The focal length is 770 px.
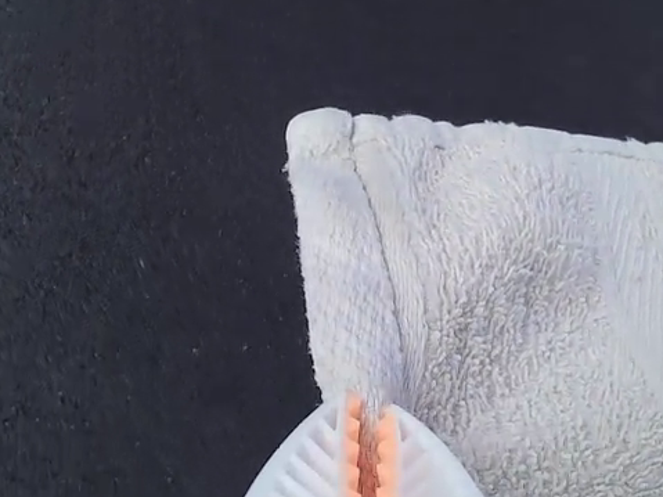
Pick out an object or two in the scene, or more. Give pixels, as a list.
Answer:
- towel (510, 272)

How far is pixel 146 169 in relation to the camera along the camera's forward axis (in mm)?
212

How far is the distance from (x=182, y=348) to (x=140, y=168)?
53 mm

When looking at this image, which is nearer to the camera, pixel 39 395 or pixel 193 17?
pixel 39 395

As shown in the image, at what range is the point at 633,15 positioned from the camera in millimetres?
253

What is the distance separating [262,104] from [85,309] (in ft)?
0.258

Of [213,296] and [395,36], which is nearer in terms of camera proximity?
[213,296]

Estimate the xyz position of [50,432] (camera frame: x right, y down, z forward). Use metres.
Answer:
(-0.078, 0.049, 0.192)

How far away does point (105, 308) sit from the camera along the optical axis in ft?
0.662

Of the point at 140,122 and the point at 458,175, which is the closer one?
the point at 458,175

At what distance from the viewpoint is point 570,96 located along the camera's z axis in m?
0.240

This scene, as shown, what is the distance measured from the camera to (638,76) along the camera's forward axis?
0.809 ft

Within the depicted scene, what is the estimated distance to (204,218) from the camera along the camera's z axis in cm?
21.2

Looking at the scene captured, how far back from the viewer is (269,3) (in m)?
0.230

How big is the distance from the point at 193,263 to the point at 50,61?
0.081 metres

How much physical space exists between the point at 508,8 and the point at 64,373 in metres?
0.183

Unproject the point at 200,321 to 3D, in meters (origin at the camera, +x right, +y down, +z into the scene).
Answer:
(-0.036, 0.020, 0.205)

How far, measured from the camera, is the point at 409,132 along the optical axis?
0.544 feet
